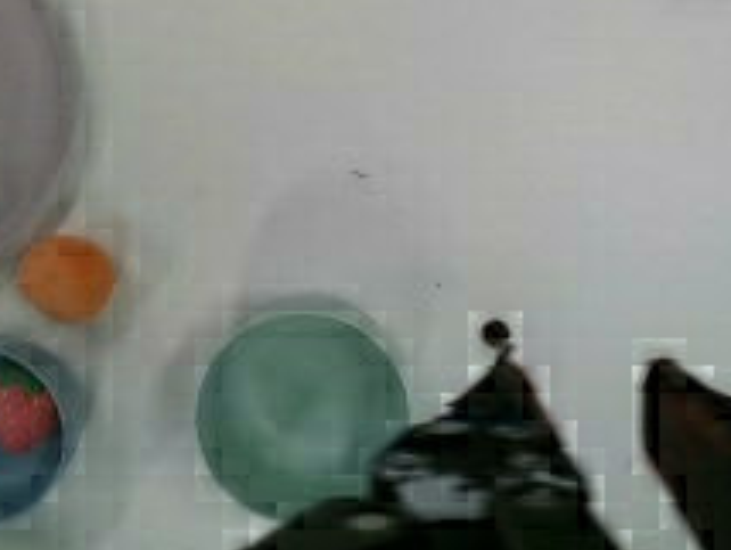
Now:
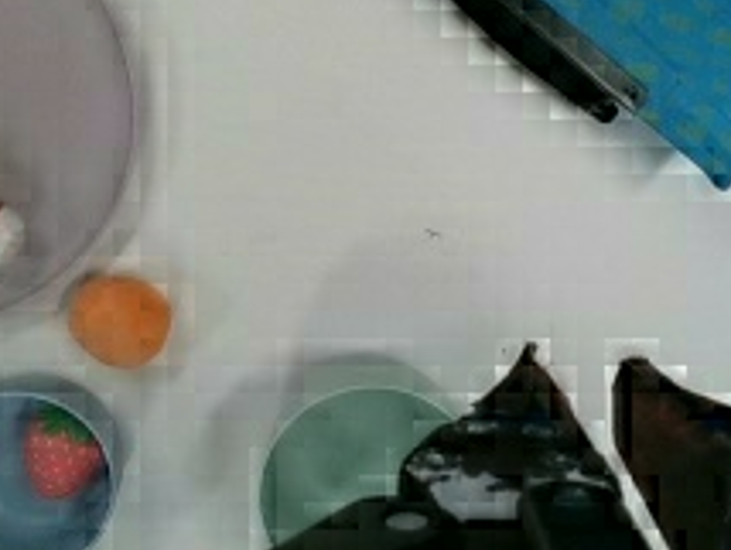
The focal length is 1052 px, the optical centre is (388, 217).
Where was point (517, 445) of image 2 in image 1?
on the gripper
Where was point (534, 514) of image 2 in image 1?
on the gripper
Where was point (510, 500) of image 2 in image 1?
on the gripper
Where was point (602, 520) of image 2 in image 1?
on the gripper
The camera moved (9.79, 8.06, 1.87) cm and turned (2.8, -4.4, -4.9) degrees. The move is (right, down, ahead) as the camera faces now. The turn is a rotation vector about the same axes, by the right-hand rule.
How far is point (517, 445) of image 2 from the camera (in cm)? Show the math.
Same point in image 1: it moves with the camera, so can't triangulate
Depth by eye ~ 12.7 cm
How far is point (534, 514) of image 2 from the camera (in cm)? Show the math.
Same point in image 1: it moves with the camera, so can't triangulate
Depth by eye ~ 10.6 cm
